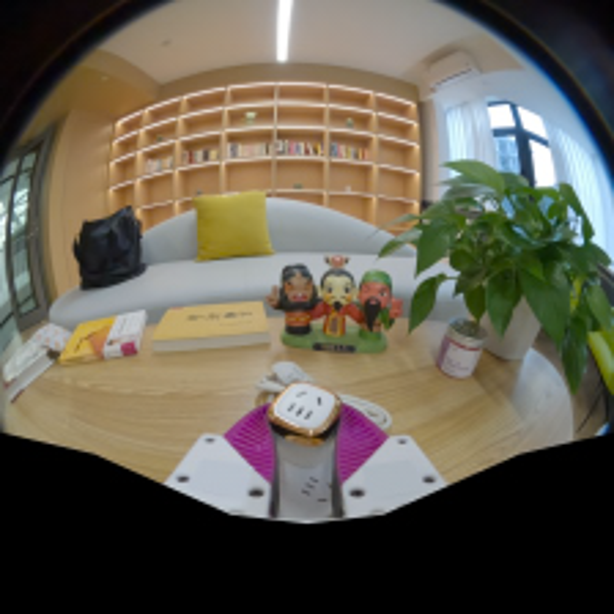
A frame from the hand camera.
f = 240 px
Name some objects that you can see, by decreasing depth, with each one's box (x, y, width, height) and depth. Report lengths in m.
wooden bookshelf: [110, 82, 312, 148], 2.364 m
light gray sofa: [49, 197, 417, 132], 1.292 m
yellow cushion: [195, 192, 79, 68], 1.125 m
yellow book: [154, 302, 117, 49], 0.383 m
colorful figurine: [266, 263, 55, 71], 0.363 m
colorful figurine: [312, 255, 50, 82], 0.355 m
colorful figurine: [359, 271, 44, 63], 0.351 m
white tin can: [436, 318, 52, 60], 0.281 m

